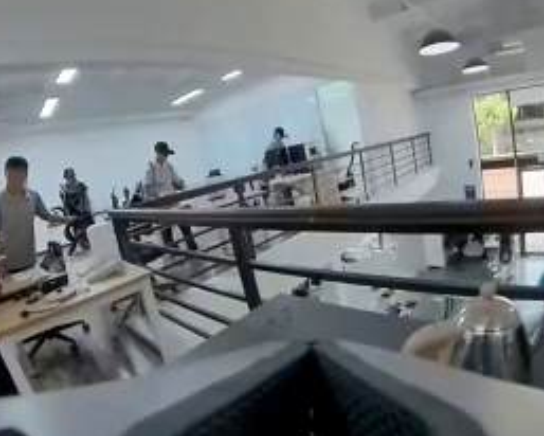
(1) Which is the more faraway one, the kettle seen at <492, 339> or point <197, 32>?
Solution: Point <197, 32>
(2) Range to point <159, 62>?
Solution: 248 centimeters
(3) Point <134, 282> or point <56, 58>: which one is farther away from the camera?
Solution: Point <56, 58>
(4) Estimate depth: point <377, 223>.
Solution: 85 centimeters
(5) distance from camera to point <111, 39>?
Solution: 215 centimeters
